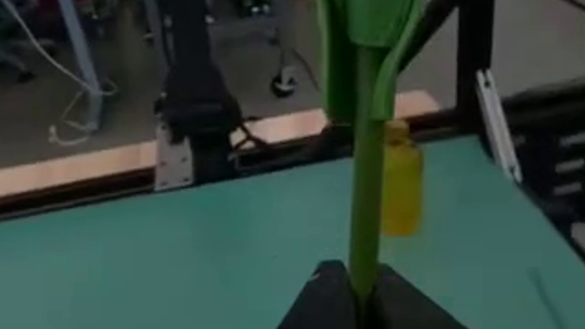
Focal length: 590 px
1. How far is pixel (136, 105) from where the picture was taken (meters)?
3.152 meters
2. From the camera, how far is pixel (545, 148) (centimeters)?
85.9 centimeters
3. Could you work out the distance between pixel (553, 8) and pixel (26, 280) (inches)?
138.8 inches
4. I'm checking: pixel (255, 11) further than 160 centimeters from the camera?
Yes
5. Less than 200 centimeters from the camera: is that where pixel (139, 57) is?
No
